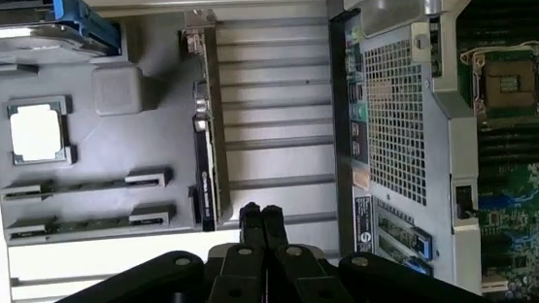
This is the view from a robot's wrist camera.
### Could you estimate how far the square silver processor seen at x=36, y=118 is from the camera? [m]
~0.342 metres

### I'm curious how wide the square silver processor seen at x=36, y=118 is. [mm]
~46 millimetres

